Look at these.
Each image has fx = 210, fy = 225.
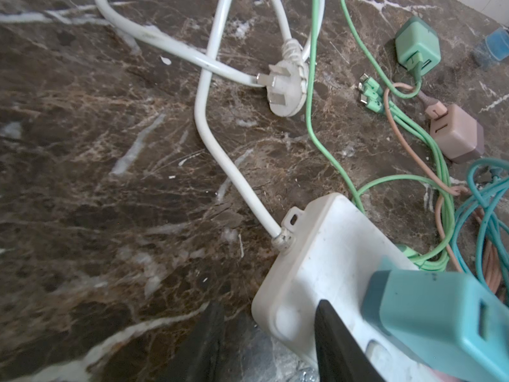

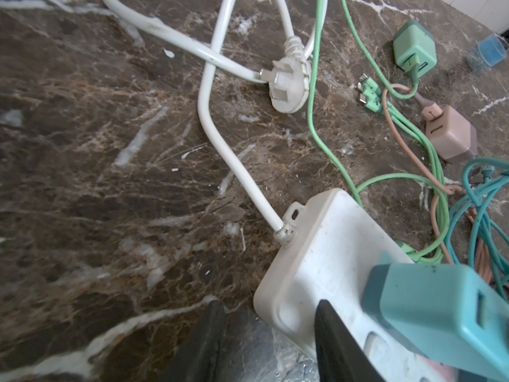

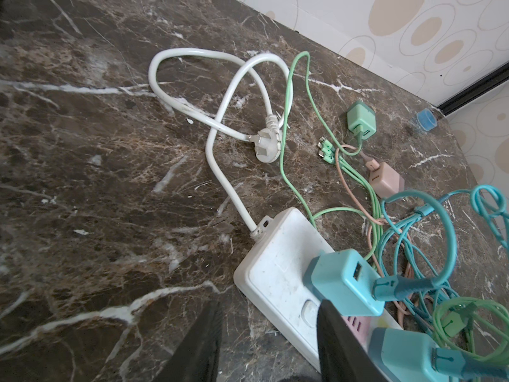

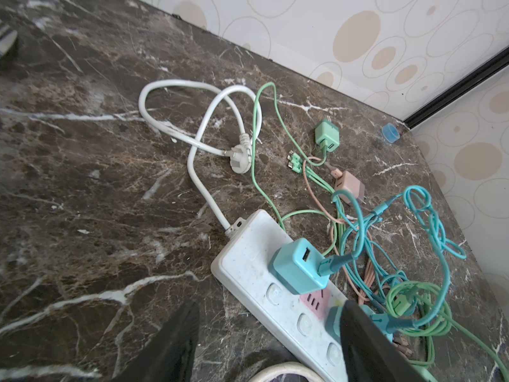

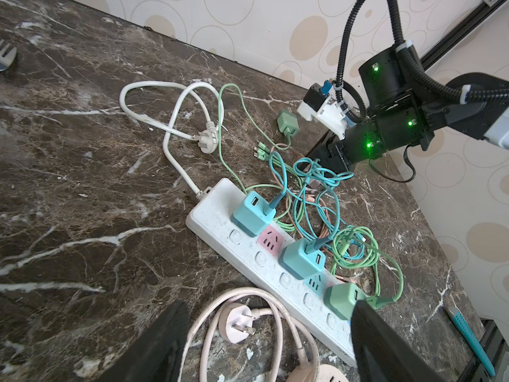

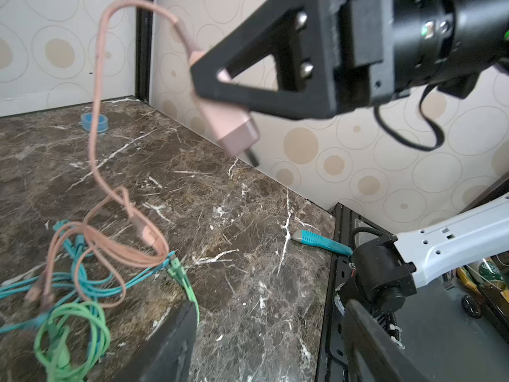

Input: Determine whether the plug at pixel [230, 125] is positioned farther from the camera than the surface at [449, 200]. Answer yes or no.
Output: No
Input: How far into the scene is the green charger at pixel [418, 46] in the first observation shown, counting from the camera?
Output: Around 0.213 metres.
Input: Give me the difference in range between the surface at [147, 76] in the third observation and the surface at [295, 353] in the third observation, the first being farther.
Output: About 0.027 metres further away.
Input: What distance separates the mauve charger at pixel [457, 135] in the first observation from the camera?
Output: 0.196 metres.
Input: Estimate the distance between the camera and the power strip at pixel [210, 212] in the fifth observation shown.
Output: Roughly 0.269 metres from the viewpoint.
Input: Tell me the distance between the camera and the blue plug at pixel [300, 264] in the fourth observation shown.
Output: It's roughly 0.176 metres from the lens.
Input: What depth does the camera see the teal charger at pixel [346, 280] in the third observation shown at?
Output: The camera is 0.134 metres from the teal charger at pixel [346, 280] in the third observation shown.
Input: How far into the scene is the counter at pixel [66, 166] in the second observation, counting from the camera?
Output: 0.106 metres from the camera.
